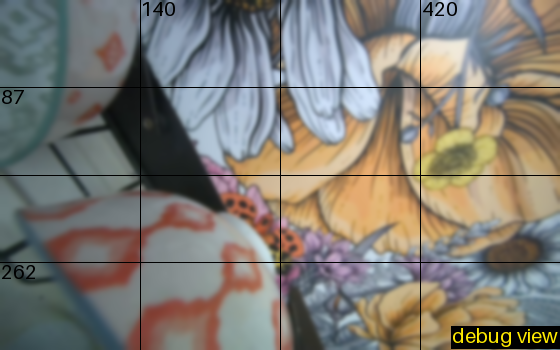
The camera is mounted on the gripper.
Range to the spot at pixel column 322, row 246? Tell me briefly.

Roughly 10.4 inches from the viewpoint.

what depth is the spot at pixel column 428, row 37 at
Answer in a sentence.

It's roughly 5.8 inches from the lens.

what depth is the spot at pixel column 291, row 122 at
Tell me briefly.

Depth: 7.7 inches.

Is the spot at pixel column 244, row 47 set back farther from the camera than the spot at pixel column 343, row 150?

No.

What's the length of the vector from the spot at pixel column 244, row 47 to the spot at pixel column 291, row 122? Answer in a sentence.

My estimate is 2.9 inches.

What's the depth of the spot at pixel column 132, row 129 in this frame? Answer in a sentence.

It's 4.7 inches away.

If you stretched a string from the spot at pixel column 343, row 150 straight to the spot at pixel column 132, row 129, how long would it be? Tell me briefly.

About 6.9 inches, straight-line.

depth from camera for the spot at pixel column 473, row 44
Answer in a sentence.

That's 5.8 inches.

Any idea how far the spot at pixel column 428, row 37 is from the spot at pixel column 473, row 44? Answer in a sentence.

I get 1.3 inches.

